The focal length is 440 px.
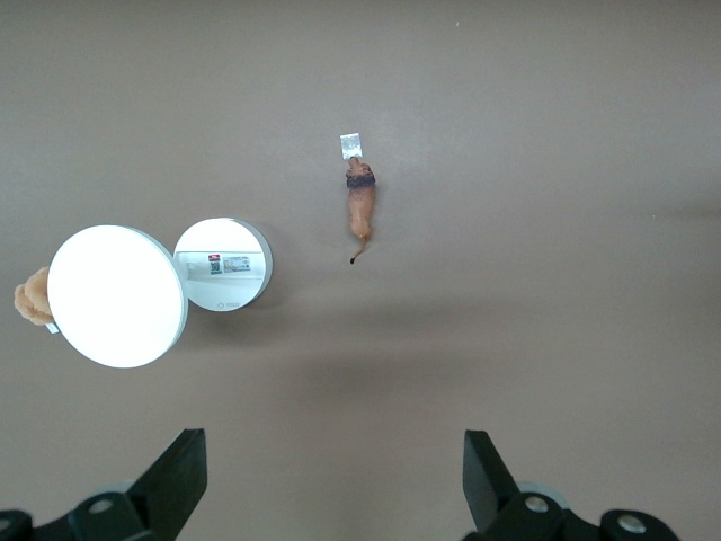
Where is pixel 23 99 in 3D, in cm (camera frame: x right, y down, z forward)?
(-43.6, -22.5, 55.4)

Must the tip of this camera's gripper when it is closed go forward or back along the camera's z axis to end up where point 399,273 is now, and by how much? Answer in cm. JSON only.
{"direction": "forward", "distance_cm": 40.9}

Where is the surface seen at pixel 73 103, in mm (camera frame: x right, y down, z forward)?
(-371, -220, 553)

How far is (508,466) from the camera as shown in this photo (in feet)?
2.00

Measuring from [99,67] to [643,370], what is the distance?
81.0cm

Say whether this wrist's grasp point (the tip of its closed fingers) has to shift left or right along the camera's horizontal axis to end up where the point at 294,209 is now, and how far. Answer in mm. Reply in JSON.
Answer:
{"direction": "left", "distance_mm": 79}

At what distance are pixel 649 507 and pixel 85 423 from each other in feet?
2.66

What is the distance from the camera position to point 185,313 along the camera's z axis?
35.4cm

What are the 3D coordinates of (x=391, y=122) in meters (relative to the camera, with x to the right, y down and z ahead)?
(0.034, -0.191, 0.545)

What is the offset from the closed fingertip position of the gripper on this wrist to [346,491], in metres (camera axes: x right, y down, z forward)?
(-0.015, 0.248, 0.459)

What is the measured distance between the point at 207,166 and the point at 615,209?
524mm

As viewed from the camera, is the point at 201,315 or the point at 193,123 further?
the point at 201,315

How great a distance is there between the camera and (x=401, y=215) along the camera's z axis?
22.14 inches

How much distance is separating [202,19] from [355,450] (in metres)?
0.60

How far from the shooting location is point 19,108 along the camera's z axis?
556mm

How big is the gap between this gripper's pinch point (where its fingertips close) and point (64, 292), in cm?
30.0

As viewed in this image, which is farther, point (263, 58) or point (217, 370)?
point (217, 370)

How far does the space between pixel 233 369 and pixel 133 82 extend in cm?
39.2

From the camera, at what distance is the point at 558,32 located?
1.714ft

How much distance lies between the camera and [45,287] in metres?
0.54

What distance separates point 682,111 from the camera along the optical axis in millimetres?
532

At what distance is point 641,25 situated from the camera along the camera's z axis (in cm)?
51.8

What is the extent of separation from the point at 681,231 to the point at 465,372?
32.9 cm

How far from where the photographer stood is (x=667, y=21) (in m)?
0.52
